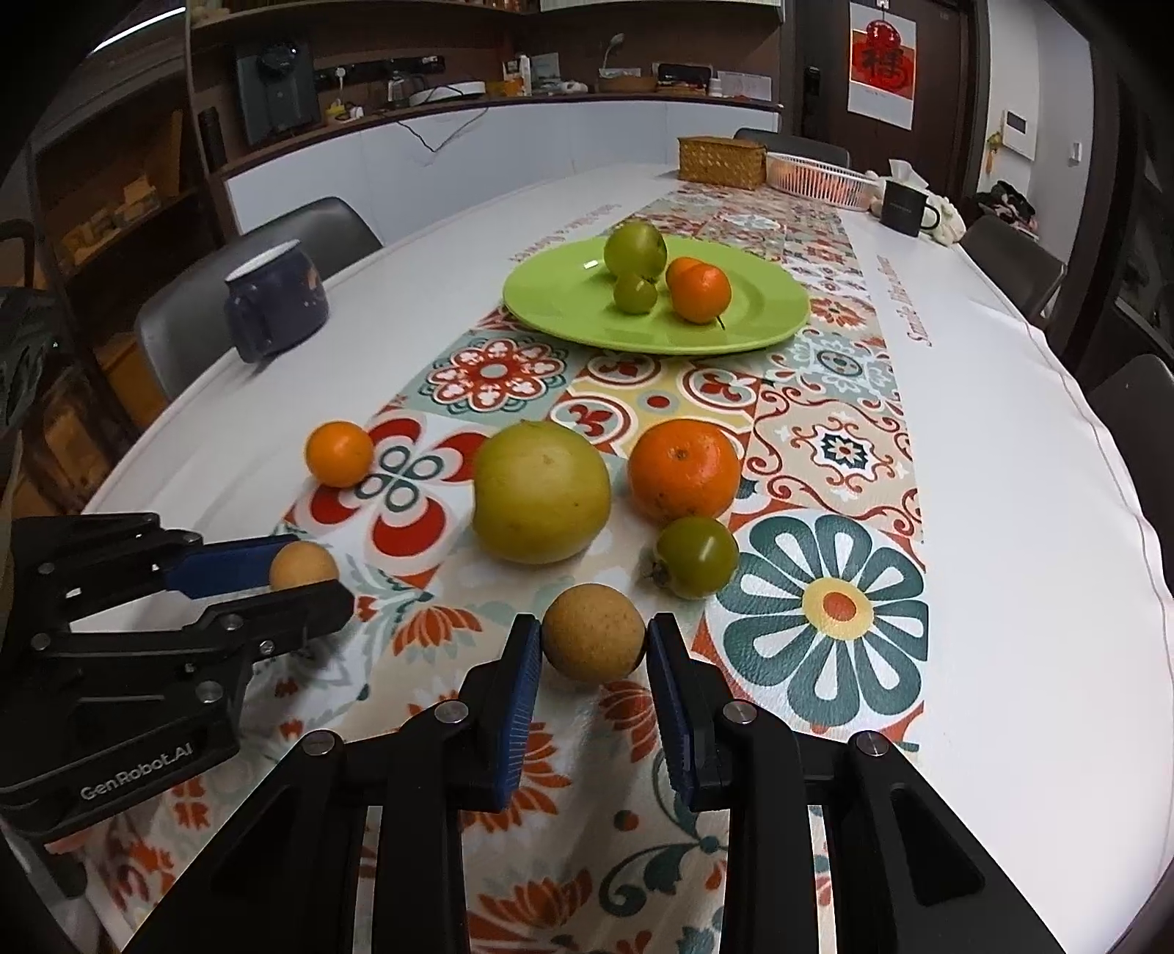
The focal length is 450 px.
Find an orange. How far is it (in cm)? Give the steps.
Position in the image: (682, 465)
Opposite edges: (629, 477), (739, 462)
Apparent span = sqrt((739 - 629)^2 + (477 - 462)^2) = 111 px
Actual span ≈ 4.0 cm
Depth = focal length * actual span / apparent span = 450 * 4.0 / 111 = 16.2 cm
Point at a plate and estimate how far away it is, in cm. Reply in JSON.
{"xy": [560, 293], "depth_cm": 30.7}
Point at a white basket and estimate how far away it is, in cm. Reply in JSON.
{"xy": [829, 183], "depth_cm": 61.7}
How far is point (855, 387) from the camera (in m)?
0.237
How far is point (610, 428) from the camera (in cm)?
21.6
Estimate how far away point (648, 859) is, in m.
0.099
